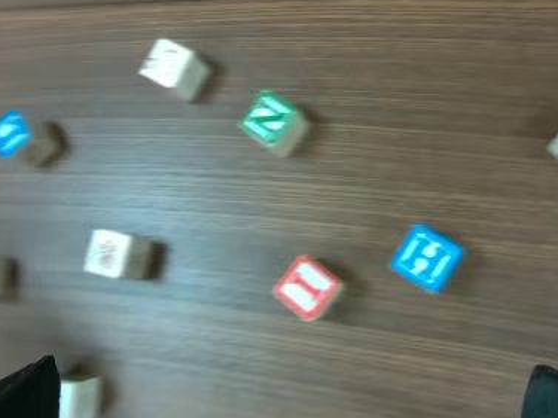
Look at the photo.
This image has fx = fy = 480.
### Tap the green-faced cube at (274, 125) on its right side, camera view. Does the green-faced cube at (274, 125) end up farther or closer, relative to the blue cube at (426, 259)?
farther

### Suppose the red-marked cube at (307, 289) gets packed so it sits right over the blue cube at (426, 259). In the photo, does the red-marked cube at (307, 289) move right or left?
right

